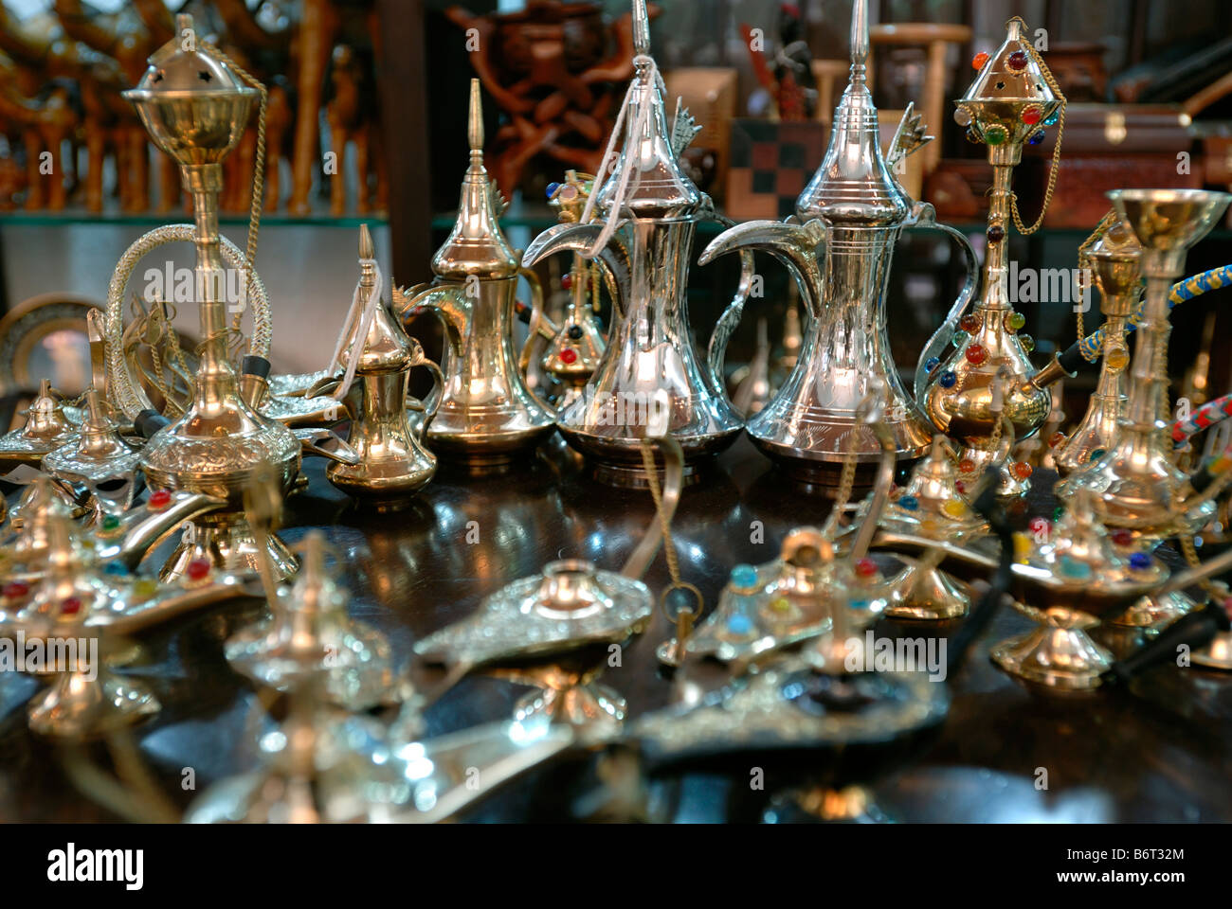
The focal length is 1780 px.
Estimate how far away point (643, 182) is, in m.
1.038
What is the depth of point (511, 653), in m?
0.747
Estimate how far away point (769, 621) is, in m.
0.773
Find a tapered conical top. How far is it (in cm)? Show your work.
Location: (477, 217)
Opposite edges: (477, 79), (477, 276)
Apparent size = 276 - 79 = 197 px
Actual size ~ 12.1 cm
Depth = focal length * actual size / apparent size = 1780 * 12.1 / 197 = 109.3 cm
